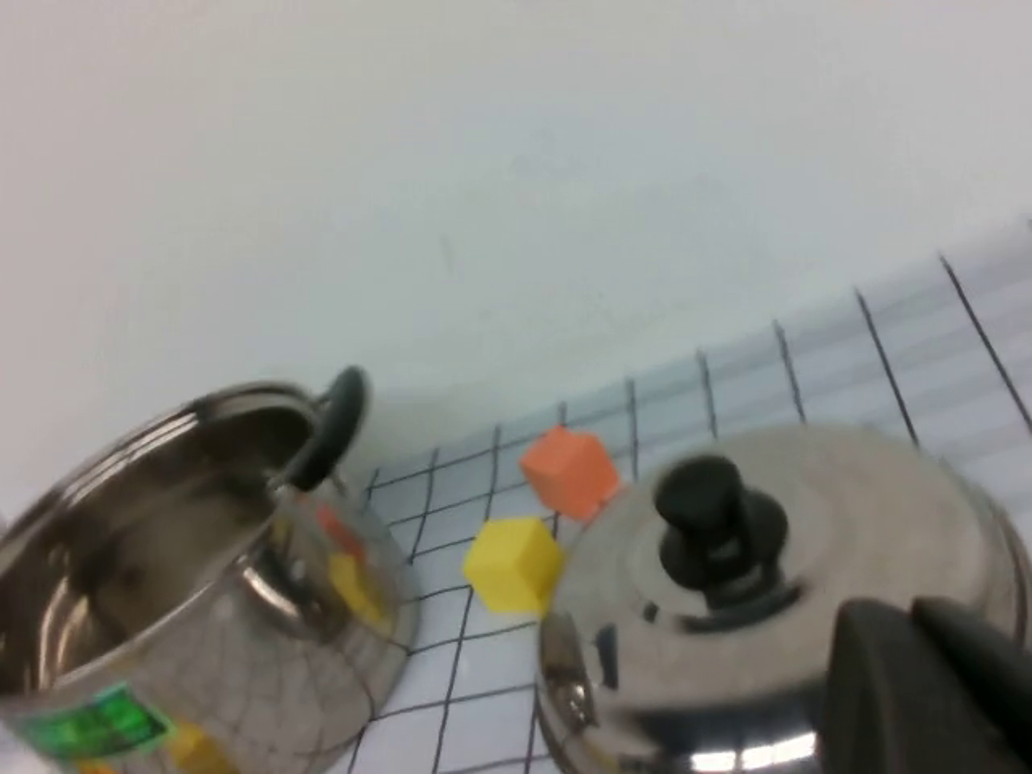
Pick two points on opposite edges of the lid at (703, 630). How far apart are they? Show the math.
Real size ≈ 19.7 cm
Edge pixels: (542, 723), (963, 482)
Size in the image = sqrt((963 - 542)^2 + (723 - 482)^2) = 485 px
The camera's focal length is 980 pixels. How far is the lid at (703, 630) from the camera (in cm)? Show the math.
Distance = focal length * real size / size in the image = 980 * 19.7 / 485 = 39.8 cm
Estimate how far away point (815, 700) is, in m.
0.337
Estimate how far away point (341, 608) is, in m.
0.462
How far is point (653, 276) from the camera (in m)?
0.592
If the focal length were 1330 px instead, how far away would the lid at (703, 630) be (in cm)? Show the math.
Distance = focal length * real size / size in the image = 1330 * 19.7 / 485 = 54.0 cm
